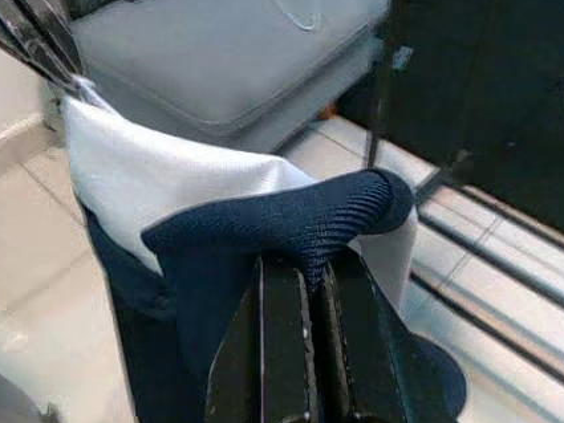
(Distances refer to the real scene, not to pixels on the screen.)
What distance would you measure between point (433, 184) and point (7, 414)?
2.427 feet

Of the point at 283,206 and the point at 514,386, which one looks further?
the point at 514,386

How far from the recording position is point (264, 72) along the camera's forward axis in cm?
87.8

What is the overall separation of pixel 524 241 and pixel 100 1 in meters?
0.928

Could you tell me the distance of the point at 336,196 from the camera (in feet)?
0.318

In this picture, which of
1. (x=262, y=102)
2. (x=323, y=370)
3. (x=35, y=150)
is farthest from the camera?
(x=35, y=150)

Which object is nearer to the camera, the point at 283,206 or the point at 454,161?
the point at 283,206

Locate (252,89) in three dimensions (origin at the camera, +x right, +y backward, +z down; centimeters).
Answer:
(-4.7, -86.0, -19.8)

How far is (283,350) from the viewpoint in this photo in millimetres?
71

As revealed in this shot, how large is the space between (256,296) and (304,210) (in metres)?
0.021

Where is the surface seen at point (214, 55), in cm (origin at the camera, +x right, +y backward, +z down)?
(-11.7, -91.1, -27.1)

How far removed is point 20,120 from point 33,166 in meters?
0.109

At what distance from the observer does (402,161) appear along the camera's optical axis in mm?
1218

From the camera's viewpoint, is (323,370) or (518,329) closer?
(323,370)

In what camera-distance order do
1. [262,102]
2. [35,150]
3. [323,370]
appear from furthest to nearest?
[35,150]
[262,102]
[323,370]

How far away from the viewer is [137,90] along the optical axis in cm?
92.5

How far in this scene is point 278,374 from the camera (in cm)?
6.8

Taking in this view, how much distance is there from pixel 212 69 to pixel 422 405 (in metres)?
0.872

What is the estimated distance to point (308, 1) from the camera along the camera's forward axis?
3.244 feet

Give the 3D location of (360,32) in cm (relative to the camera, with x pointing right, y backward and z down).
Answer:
(14.3, -96.6, -32.7)

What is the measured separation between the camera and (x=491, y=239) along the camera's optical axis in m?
1.062

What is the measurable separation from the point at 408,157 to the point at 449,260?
0.935ft

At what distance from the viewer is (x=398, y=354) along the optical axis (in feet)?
0.245
